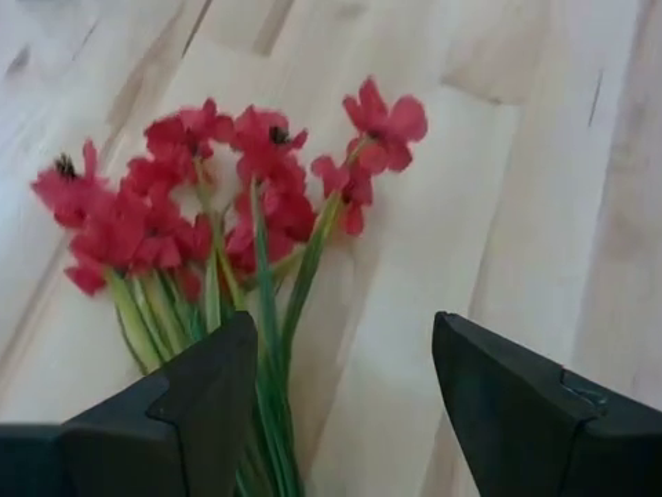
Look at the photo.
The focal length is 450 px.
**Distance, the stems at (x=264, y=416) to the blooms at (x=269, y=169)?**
Around 99 millimeters

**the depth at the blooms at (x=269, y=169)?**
Around 182 millimeters

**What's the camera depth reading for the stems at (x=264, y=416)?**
Around 174 millimeters

